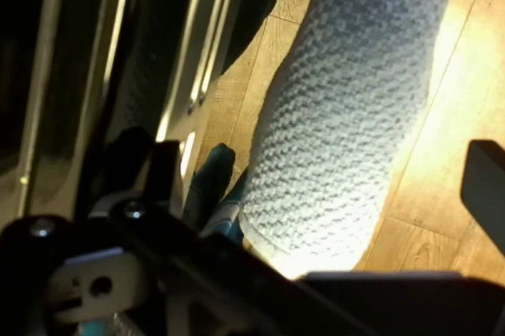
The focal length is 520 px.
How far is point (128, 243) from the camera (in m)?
0.107
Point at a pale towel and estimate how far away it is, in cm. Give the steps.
Location: (359, 70)
Opposite edges: (299, 30), (429, 79)
Apparent size = √((429 − 299)² + (79 − 30)²) = 139 px
Physical size ≈ 4.6 cm
Distance from the camera = focal length × physical size / apparent size = 520 × 4.6 / 139 = 17.2 cm
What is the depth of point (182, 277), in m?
0.090
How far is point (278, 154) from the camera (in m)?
0.189
